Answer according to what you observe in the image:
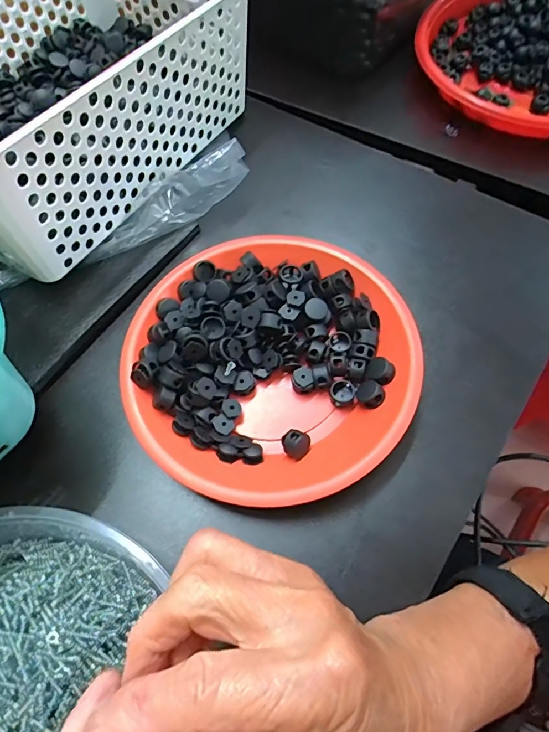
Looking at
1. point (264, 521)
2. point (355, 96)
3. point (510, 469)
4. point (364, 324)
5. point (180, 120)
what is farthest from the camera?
point (510, 469)

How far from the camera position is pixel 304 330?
31.5 cm

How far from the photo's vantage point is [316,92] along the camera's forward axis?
45.0 cm

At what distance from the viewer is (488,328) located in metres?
0.323

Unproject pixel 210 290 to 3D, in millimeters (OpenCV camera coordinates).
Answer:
(-45, -53, 306)

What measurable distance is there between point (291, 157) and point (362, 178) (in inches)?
2.73

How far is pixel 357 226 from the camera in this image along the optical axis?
386mm

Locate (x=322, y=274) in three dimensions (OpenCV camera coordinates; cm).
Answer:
(3.6, -6.9, 33.3)

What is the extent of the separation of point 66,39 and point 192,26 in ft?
0.573

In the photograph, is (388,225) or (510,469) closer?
(388,225)

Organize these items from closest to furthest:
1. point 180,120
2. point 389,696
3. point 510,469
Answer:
1. point 389,696
2. point 180,120
3. point 510,469

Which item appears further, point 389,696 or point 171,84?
point 171,84

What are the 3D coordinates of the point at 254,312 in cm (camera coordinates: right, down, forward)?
(-1.3, -3.6, 29.9)

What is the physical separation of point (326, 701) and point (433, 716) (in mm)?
66

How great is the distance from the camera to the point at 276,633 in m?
0.153

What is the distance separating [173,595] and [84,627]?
0.115 m

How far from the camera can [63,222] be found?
1.011 feet

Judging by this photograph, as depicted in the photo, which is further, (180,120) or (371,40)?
(371,40)

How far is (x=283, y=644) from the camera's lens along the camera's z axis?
5.92 inches

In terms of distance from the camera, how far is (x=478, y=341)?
320 millimetres

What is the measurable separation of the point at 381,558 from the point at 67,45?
0.505m

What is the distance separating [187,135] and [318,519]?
326mm

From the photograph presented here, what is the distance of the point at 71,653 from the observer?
0.230 meters
